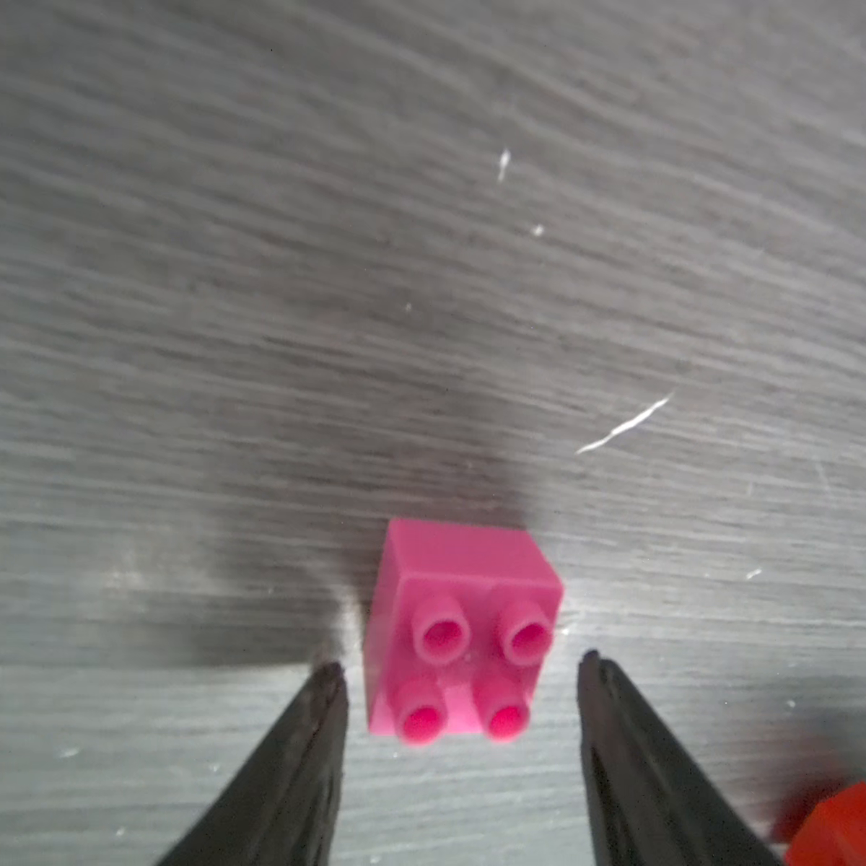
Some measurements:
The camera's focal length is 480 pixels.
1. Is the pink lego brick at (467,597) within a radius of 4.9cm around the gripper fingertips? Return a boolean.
True
